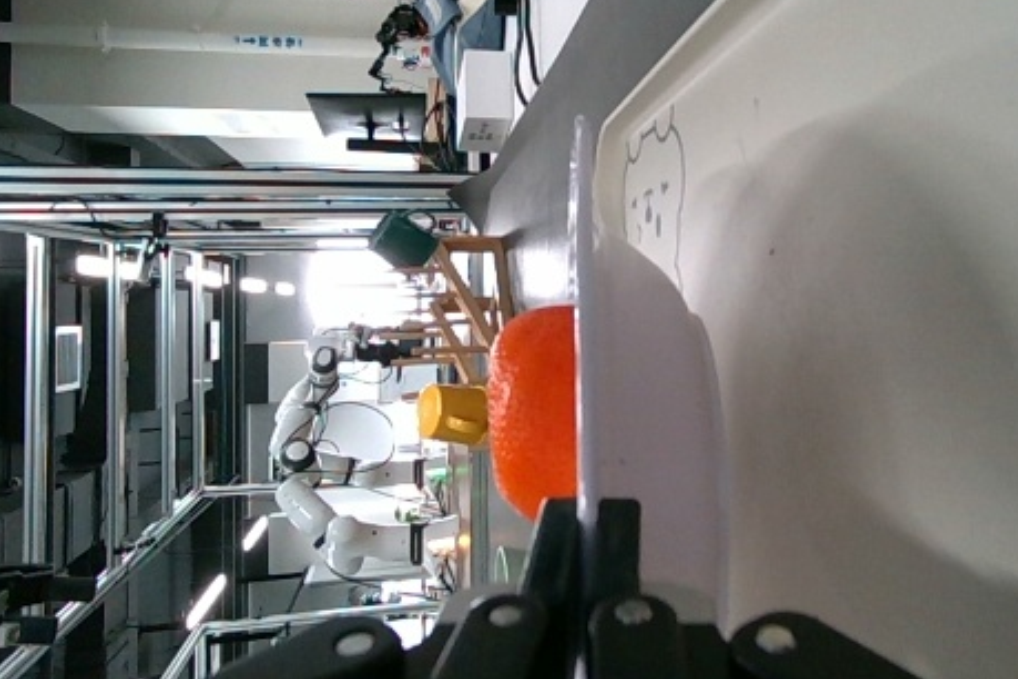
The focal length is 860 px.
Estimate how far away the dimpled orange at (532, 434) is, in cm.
23.9
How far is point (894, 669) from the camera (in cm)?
10.3
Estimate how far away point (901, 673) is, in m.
0.103
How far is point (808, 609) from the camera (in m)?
0.233
